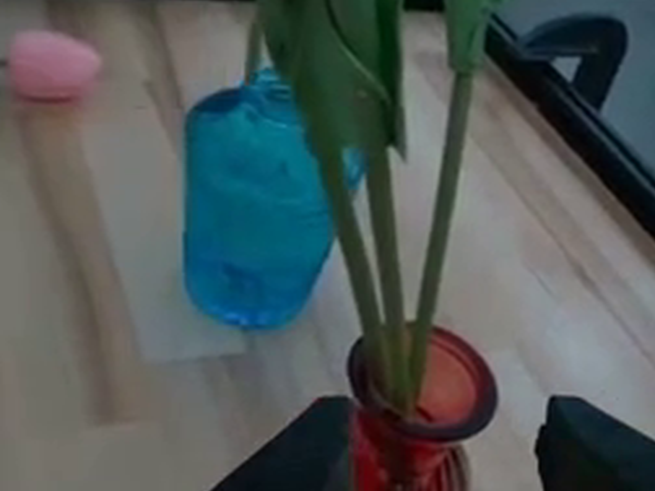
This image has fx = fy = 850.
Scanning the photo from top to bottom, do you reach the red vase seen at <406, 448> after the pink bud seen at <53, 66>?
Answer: yes
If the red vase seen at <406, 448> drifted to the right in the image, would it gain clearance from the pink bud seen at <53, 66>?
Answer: yes
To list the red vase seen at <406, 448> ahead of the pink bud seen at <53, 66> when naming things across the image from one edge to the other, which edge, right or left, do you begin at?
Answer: right
